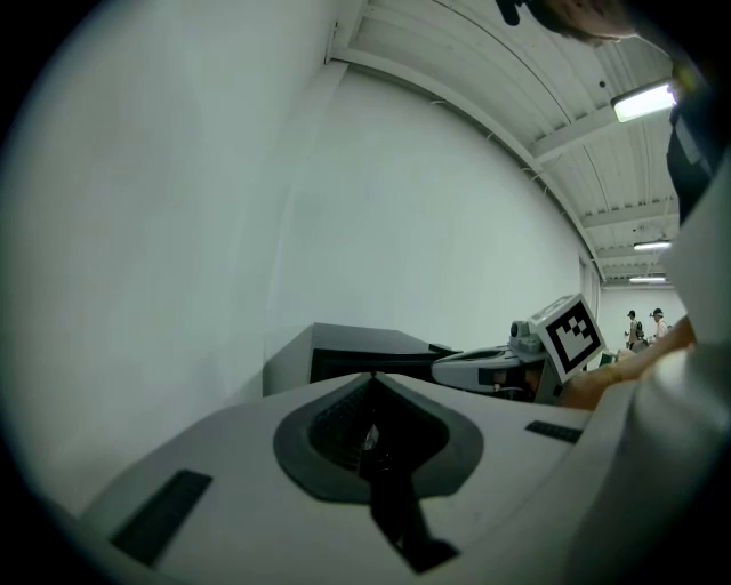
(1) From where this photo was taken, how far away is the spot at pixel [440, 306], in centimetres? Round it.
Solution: Around 86cm.
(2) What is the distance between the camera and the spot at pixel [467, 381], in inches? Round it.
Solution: The depth is 7in.
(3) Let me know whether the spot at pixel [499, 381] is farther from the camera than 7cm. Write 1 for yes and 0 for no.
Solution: 1
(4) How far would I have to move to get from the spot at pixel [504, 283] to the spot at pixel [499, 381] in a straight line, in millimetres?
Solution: Around 1206mm.
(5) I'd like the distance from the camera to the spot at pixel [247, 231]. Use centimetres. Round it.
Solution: The depth is 54cm.
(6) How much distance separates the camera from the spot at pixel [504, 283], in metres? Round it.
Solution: That's 1.04m.
